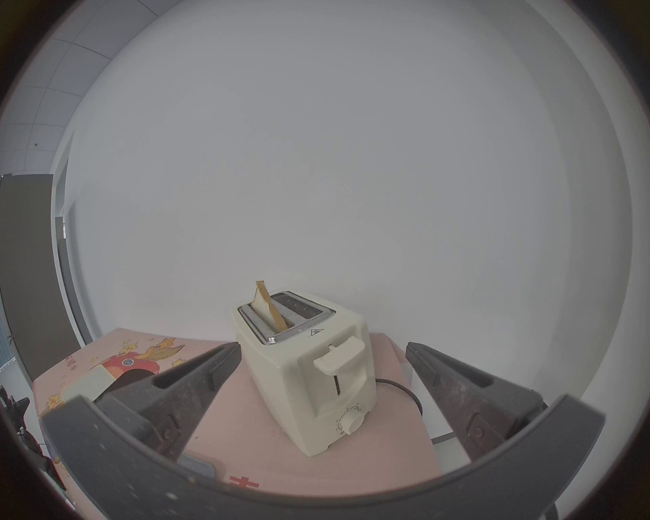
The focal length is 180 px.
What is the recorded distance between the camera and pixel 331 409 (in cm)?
14.3

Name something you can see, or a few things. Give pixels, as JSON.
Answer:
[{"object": "round dial", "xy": [350, 421]}, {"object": "bread", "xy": [266, 305]}, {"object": "toaster", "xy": [305, 400]}, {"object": "lever", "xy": [339, 353]}]
